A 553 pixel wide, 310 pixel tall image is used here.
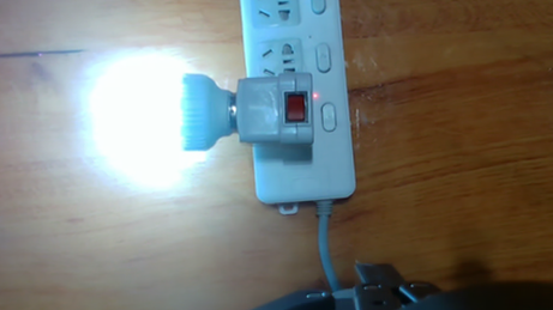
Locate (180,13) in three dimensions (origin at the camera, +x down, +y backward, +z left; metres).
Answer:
(-0.108, -0.415, 0.073)

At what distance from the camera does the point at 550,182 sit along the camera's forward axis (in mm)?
403

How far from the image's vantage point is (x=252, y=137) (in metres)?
0.32

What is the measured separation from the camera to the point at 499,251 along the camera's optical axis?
15.81 inches

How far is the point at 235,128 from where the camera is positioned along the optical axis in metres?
0.34

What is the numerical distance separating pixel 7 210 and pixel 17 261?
0.128 ft

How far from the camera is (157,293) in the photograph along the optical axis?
1.329 feet

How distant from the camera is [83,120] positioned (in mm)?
413

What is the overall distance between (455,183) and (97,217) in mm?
269

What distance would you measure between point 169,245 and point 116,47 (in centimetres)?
15.6

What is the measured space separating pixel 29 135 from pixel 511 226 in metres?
0.37

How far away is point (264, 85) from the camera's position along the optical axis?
32.1cm

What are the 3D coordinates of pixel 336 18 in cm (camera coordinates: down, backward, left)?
(-9.6, -38.0, -4.2)

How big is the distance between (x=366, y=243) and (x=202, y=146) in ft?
0.50

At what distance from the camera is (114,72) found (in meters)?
0.41

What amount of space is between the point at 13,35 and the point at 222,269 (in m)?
0.24

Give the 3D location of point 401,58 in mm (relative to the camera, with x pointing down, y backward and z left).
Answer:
(-74, -411, -95)

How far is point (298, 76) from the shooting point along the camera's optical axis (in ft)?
1.04
